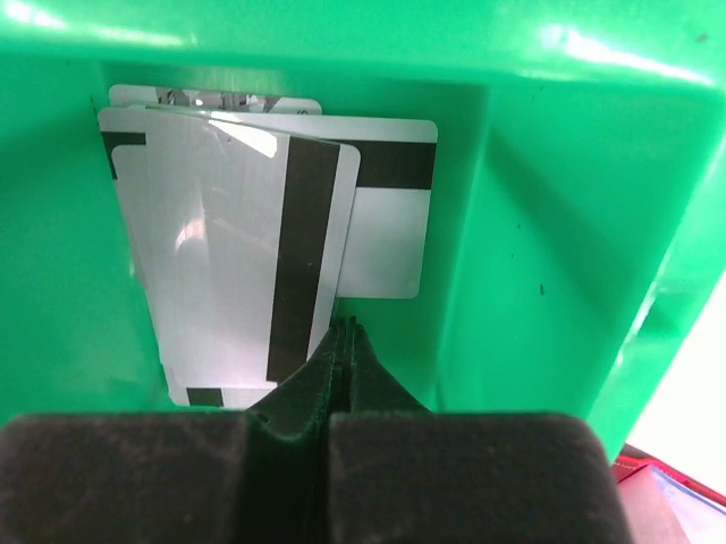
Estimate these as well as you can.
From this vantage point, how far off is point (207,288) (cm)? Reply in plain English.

Relative to the camera, point (207,288) sits at a depth of 13.4 cm.

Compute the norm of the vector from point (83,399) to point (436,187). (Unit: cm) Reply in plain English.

The real-world distance between point (83,399) and point (436,187) is approximately 10.8 cm.

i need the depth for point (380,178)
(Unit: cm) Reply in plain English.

The camera is separated from point (380,178) by 12.1 cm.

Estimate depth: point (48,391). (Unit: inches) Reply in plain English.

From the viewpoint of this photo, point (48,391) is 3.9 in away.

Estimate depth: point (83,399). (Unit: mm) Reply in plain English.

Measured from the camera, point (83,399) is 111 mm away.

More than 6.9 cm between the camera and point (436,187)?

yes

